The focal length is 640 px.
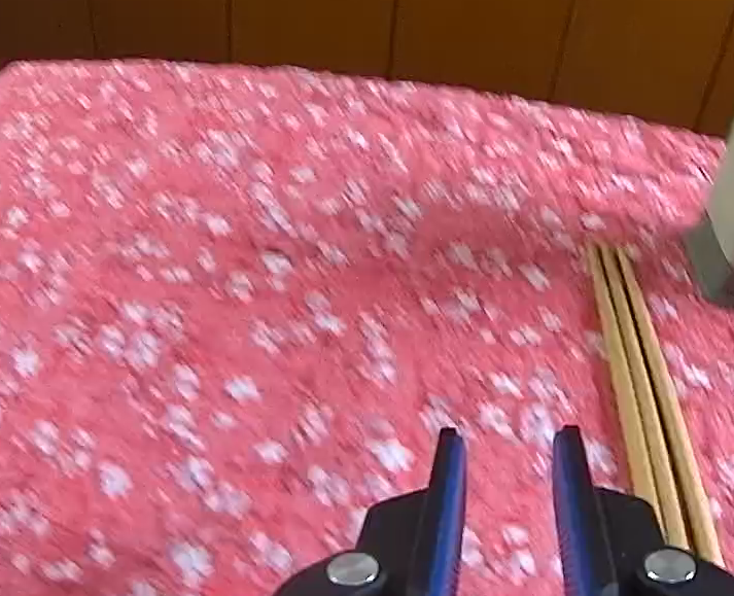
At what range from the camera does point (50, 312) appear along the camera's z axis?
0.237 metres

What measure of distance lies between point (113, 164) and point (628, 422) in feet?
0.903

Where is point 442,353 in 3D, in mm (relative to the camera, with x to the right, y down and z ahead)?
(27, 20, 230)

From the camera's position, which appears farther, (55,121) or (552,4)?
(552,4)

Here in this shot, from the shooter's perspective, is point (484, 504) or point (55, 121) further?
point (55, 121)

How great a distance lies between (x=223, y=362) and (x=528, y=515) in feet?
0.382

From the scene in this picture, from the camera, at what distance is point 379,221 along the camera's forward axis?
0.929 ft

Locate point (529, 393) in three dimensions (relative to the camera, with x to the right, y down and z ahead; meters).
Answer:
(0.057, 0.034, 0.217)

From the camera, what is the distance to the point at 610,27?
4.007ft

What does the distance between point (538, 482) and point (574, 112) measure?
0.854 ft

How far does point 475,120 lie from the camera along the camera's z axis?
13.92 inches

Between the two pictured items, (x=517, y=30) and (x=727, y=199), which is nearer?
(x=727, y=199)

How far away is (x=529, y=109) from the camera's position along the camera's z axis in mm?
366

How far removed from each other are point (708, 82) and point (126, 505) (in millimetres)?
1499

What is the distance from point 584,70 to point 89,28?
3.935 feet

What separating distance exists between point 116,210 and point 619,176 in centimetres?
26.0

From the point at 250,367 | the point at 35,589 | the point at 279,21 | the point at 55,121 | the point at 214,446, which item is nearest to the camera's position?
the point at 35,589

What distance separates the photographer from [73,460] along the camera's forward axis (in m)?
0.191

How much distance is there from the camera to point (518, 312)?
24.6cm

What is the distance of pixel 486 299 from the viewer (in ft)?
0.822

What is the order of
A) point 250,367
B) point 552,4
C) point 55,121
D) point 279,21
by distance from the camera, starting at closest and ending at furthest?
1. point 250,367
2. point 55,121
3. point 552,4
4. point 279,21

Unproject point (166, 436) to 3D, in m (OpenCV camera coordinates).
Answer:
(-0.068, 0.045, 0.200)

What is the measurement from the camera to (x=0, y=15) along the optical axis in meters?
1.345
